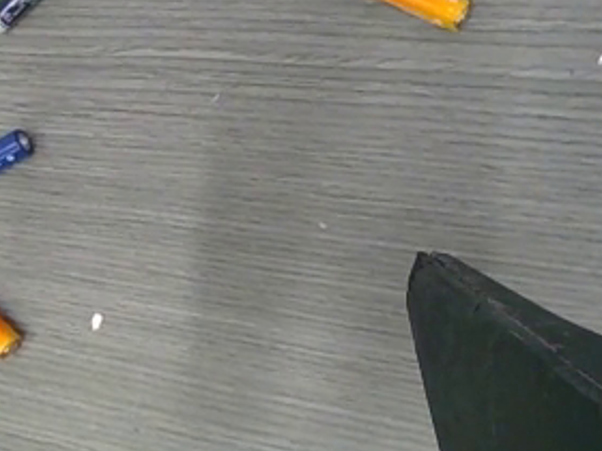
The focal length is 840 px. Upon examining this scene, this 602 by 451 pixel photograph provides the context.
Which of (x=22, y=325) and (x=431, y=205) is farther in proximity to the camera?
(x=22, y=325)

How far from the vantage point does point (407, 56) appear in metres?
0.253

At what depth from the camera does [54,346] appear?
27.8 cm

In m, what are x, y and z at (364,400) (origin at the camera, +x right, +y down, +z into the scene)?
(0.018, 0.051, 0.254)

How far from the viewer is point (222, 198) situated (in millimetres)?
265

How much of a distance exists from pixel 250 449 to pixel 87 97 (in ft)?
0.412

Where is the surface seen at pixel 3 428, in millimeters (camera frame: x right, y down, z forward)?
(-102, 70, 282)

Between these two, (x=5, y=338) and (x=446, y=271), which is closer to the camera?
(x=446, y=271)

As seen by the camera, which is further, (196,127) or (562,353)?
(196,127)

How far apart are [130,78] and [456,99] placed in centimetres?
10.5

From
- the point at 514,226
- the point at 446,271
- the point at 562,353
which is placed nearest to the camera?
the point at 562,353

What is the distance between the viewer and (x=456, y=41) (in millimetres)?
250

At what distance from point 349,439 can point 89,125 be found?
130 millimetres

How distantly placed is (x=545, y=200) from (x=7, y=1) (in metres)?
0.183

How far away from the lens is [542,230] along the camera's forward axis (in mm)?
244

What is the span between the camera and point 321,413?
0.257m

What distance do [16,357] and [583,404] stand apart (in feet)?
0.754

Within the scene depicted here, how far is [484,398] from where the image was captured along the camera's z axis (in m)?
0.118

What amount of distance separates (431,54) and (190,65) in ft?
0.248

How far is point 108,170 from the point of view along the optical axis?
274 millimetres

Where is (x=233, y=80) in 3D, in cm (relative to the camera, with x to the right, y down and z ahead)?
(-2.2, -4.6, 26.5)

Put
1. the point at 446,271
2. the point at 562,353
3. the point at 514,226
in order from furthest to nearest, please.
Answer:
the point at 514,226, the point at 446,271, the point at 562,353

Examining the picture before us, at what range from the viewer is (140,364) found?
0.271 meters
